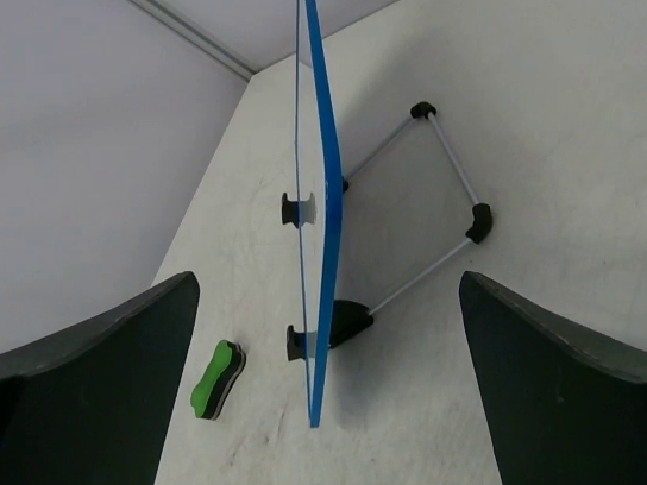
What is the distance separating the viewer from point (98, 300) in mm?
799

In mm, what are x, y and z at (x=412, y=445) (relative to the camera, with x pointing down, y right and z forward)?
(116, 51, 267)

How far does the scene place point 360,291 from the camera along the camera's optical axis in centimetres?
35.4

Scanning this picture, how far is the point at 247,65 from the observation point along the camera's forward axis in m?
0.87

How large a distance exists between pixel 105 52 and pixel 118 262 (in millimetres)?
353

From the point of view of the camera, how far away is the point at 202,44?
83.8 cm

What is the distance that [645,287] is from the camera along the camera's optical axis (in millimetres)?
206

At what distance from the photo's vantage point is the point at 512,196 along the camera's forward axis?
0.920 ft

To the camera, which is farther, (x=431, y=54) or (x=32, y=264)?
(x=32, y=264)

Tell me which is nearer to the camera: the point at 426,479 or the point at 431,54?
the point at 426,479

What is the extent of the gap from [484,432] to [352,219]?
213mm

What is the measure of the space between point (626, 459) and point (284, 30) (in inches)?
29.39

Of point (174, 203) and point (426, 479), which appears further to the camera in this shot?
point (174, 203)

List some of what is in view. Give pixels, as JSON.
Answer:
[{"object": "thin wire stand", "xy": [481, 224]}]

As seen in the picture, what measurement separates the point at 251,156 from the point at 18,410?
63.3cm

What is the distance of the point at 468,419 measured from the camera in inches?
9.72

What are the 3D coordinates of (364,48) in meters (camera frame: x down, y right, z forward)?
(-0.229, 0.048, 0.539)

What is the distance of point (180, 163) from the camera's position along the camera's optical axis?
2.796 ft
